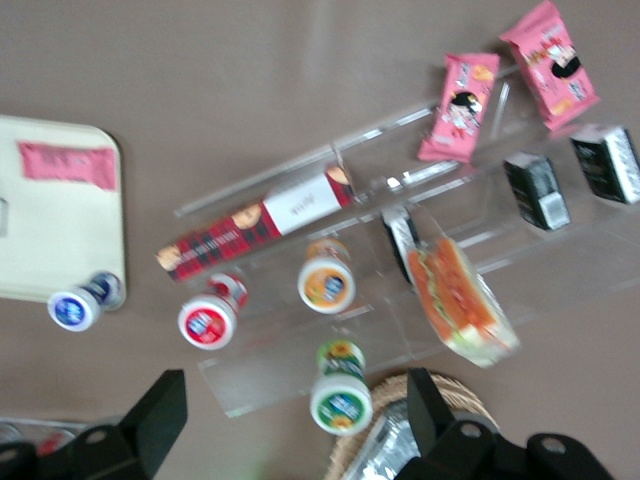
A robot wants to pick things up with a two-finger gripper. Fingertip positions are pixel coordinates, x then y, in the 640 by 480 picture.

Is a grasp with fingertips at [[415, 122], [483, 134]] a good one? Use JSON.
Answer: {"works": true}

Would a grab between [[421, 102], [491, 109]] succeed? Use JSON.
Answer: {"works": true}

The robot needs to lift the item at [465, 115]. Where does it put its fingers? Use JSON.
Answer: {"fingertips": [[424, 108], [484, 114]]}

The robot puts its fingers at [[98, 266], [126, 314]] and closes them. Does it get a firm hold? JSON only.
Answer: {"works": false, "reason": "misses"}

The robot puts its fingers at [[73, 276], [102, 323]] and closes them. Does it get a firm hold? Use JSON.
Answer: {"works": true}

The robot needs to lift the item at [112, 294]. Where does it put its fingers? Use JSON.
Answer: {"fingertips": [[65, 280], [104, 323]]}

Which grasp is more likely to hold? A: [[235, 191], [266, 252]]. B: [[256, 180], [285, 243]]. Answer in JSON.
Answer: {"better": "A", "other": "blocked"}

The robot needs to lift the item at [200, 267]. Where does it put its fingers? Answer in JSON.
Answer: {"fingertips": [[244, 194], [271, 243]]}

